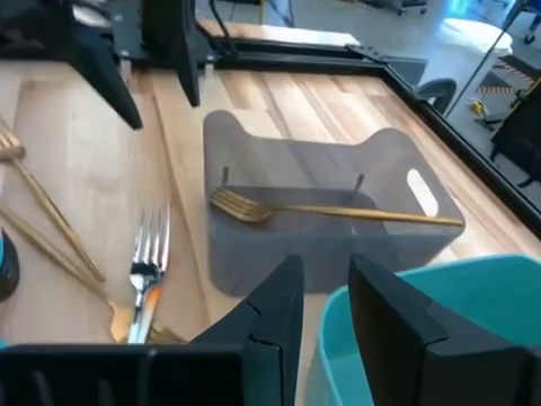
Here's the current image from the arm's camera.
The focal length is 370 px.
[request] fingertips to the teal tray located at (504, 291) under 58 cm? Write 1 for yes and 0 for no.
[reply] 1
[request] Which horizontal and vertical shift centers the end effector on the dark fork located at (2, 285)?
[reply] You'd go 20.5 cm left and 7.9 cm down.
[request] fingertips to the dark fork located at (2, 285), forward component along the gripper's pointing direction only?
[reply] About 10.9 cm along the axis.
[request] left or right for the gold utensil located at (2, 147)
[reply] Left, no doubt.
